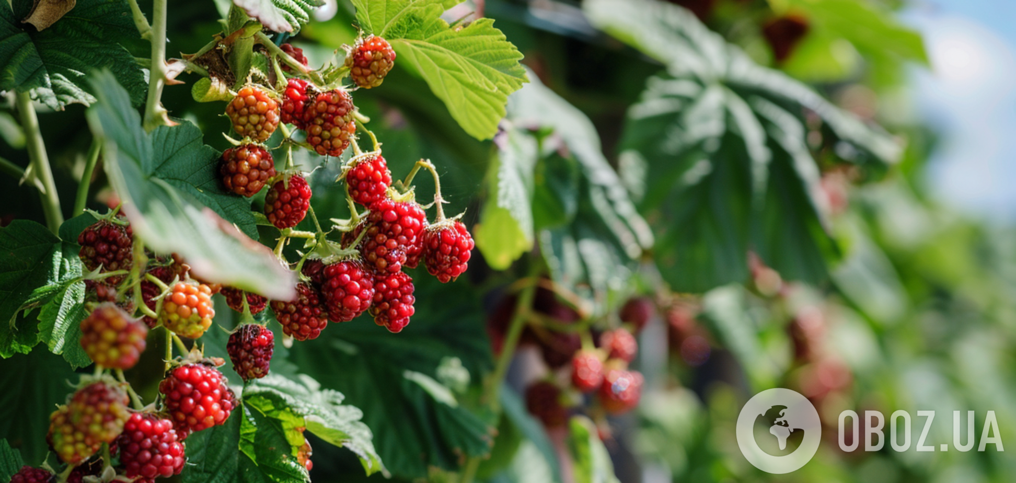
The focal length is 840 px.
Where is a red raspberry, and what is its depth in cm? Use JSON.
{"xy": [196, 398], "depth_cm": 22.2}
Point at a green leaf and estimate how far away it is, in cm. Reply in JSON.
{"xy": [181, 196], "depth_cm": 20.9}
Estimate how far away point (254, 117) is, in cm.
22.8
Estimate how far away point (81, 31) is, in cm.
26.1
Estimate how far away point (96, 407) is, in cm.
20.6
